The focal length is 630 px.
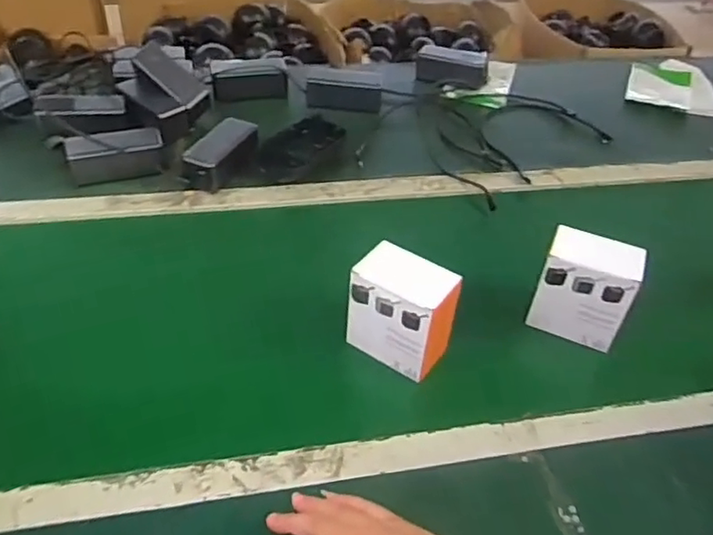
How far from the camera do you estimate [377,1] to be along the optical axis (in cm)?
228.1

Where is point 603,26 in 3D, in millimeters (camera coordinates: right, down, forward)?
(913, -893, 2325)

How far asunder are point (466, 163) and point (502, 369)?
32.9 cm

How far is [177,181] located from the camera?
3.040ft

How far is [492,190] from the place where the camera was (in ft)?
3.185

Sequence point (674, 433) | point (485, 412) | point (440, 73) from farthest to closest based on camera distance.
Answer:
point (440, 73) > point (485, 412) > point (674, 433)

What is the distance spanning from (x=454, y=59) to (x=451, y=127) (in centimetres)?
17.8

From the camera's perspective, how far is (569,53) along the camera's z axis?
7.003 ft

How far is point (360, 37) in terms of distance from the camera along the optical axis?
209.4 cm

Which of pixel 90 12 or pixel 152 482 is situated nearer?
pixel 152 482

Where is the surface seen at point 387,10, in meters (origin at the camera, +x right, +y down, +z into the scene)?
(0.112, -0.930, 2.274)

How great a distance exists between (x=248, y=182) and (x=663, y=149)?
744 mm

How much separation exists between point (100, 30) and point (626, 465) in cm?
238.3

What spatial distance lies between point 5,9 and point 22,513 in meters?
2.168

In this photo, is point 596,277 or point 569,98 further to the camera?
point 569,98

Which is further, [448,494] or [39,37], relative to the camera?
[39,37]

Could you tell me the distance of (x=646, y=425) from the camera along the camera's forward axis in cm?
65.4

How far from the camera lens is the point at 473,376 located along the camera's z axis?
3.103ft

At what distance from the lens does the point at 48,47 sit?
2230 millimetres

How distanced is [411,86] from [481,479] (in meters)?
0.869

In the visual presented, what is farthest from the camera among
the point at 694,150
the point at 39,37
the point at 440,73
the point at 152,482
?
the point at 39,37

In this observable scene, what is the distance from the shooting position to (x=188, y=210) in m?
0.885

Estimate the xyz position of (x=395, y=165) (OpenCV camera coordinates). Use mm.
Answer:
(61, -160, 984)
